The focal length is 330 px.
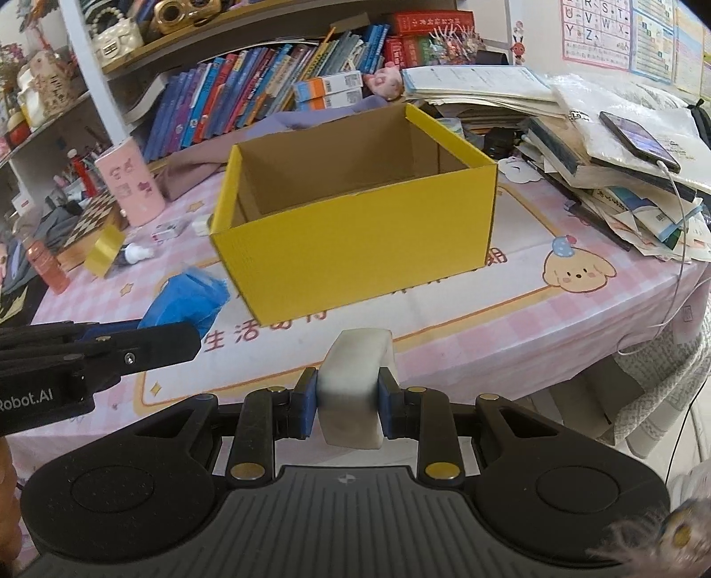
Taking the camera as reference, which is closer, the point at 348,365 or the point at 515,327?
the point at 348,365

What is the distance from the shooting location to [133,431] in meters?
0.063

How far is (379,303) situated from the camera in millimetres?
315

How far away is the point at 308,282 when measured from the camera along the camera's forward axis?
0.944 feet

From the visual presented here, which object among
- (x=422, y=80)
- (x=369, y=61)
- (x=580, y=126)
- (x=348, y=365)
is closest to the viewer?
(x=348, y=365)

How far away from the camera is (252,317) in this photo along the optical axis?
0.332 metres

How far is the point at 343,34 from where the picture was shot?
580 mm

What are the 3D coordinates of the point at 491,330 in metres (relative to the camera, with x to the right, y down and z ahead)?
(0.130, 0.030, 0.273)

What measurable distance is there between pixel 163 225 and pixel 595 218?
648 mm

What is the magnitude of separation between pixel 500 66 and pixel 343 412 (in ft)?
2.476

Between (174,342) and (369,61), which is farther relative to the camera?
(369,61)

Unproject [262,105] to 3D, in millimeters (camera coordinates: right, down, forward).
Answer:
(-191, -444, 665)

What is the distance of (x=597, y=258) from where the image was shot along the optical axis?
30.1 centimetres

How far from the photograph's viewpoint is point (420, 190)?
9.47 inches

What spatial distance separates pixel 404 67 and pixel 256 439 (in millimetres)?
835

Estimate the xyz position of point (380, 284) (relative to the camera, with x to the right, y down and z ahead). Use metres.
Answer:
(0.034, -0.011, 0.308)

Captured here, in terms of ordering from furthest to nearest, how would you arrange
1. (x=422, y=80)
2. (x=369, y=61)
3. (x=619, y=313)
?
(x=369, y=61) > (x=422, y=80) > (x=619, y=313)

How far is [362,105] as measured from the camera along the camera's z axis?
24.63 inches

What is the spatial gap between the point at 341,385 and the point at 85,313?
48.8 centimetres

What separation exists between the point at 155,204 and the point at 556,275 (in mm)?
646

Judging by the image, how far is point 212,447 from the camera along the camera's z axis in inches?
2.97

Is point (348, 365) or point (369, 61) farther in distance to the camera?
point (369, 61)

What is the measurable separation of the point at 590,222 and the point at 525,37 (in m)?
0.921
